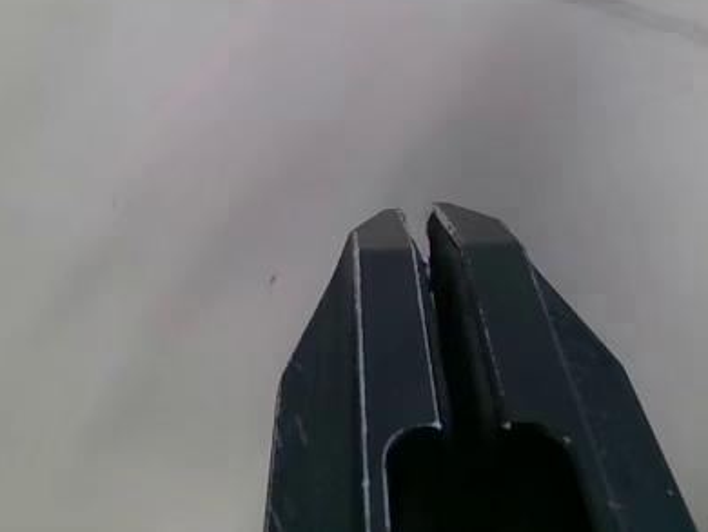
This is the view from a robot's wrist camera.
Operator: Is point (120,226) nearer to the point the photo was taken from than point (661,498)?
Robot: No.
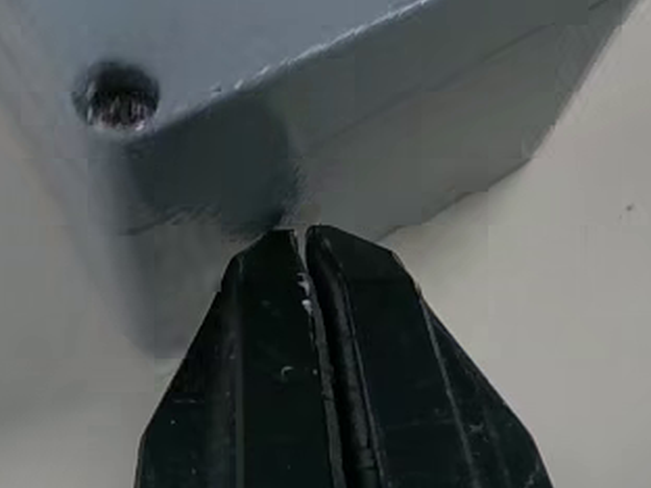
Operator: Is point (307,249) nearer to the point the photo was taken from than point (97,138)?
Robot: No.
